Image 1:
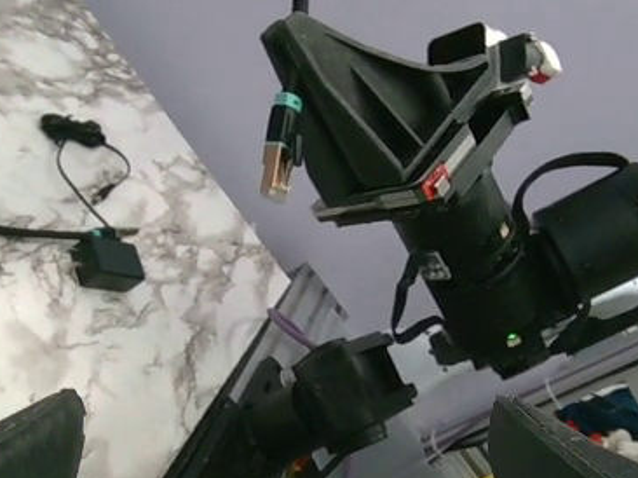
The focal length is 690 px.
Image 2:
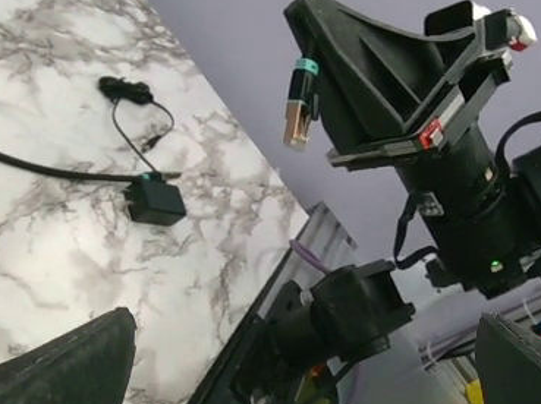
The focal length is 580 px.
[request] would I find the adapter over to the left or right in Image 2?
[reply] Left
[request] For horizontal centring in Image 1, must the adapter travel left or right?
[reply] Right
